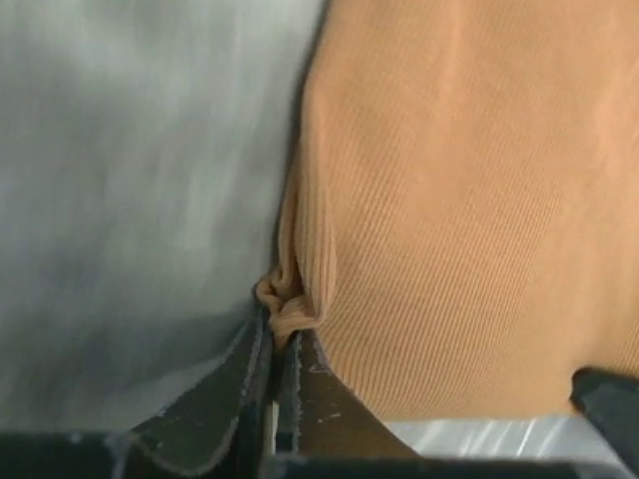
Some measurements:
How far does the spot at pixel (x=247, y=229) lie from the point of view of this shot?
14.3 cm
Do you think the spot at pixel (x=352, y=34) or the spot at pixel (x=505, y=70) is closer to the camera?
the spot at pixel (x=352, y=34)
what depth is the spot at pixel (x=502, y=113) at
17.4 cm
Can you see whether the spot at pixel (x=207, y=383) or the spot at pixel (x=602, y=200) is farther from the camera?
the spot at pixel (x=602, y=200)
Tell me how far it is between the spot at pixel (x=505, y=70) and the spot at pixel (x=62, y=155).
11.6 cm
